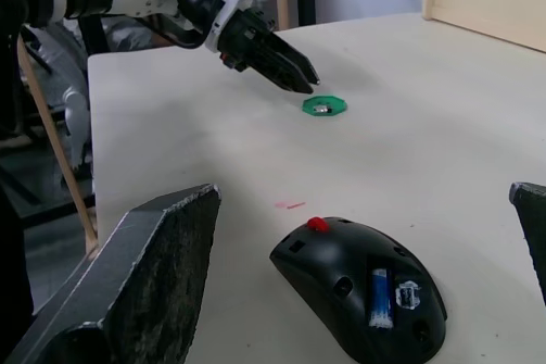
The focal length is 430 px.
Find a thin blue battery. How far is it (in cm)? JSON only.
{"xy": [380, 298], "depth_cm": 20.5}
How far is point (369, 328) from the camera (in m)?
0.196
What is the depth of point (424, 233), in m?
0.282
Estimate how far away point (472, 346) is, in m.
0.209
